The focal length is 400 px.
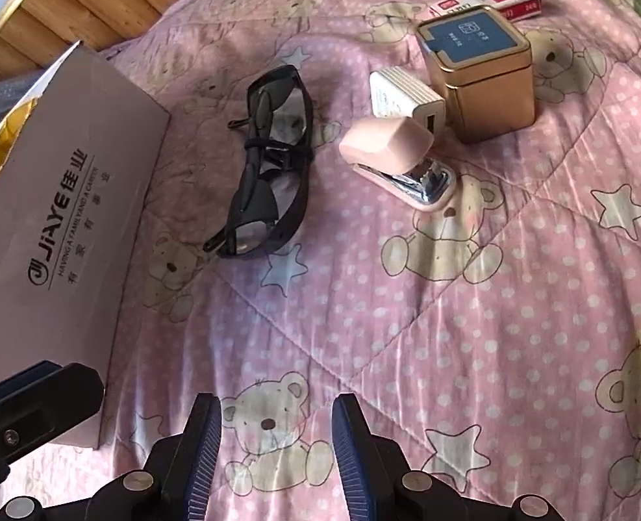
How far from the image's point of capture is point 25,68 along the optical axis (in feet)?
1.863

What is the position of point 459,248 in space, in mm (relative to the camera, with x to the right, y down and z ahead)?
(63, -6, 174)

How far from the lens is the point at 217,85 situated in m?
0.332

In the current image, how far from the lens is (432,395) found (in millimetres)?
152

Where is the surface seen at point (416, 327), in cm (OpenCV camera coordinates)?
(4.2, 2.8, 16.8)

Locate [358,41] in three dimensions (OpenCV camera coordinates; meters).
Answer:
(0.033, -0.164, 0.267)

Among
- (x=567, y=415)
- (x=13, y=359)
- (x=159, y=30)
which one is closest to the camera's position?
(x=567, y=415)

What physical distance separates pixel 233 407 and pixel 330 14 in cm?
31.6

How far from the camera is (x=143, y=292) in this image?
260 millimetres

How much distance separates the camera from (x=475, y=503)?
72 millimetres

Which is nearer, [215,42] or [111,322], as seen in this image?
[111,322]

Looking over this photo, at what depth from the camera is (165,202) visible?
0.919 ft

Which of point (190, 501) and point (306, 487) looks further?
point (306, 487)

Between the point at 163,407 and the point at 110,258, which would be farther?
the point at 110,258

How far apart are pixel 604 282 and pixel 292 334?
0.148 metres

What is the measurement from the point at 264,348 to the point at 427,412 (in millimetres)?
89

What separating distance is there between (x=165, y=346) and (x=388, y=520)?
193mm

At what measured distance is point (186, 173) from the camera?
0.959ft

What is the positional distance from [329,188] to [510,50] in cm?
12.3

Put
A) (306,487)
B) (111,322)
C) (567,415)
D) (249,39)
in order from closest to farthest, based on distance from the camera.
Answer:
(567,415), (306,487), (111,322), (249,39)

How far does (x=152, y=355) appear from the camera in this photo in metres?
0.217

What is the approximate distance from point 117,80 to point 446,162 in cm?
27.2

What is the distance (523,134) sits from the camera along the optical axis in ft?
0.599
